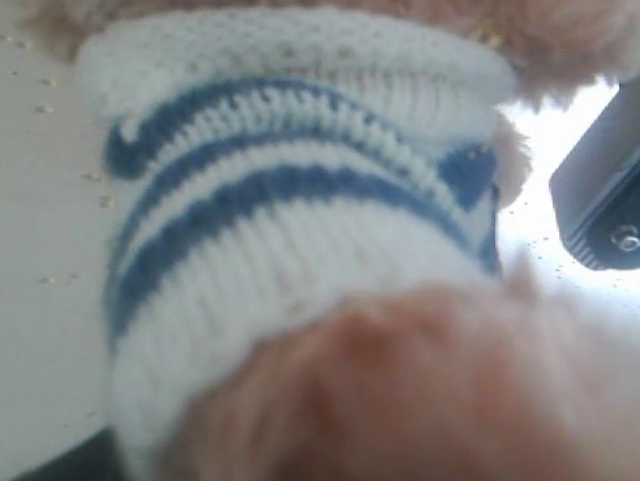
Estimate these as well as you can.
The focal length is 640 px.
| larger camera distance the point at (91, 168) or the point at (592, 278) | The point at (592, 278). |
| 3D distance between the point at (93, 336) and the point at (22, 468) | 4.3 cm. |
| depth at the point at (93, 336) | 21.5 cm. |
